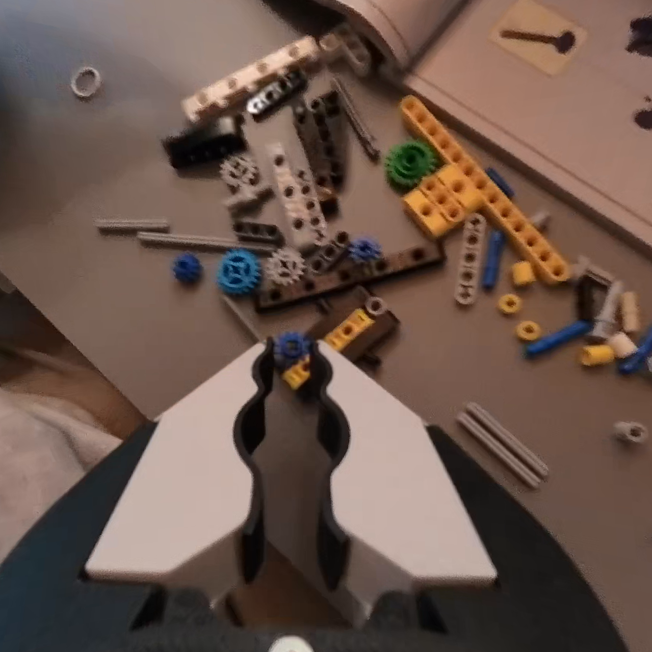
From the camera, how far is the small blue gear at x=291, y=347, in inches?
Roughly 7.2 inches
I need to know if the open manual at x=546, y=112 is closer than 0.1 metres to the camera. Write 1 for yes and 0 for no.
0
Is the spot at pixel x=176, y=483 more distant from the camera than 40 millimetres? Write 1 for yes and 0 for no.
1
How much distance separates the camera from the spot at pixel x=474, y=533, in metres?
Roughly 0.068 metres
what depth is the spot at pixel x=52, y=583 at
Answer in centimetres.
Roughly 5.4 centimetres
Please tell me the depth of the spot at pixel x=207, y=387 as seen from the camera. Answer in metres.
Roughly 0.103 metres
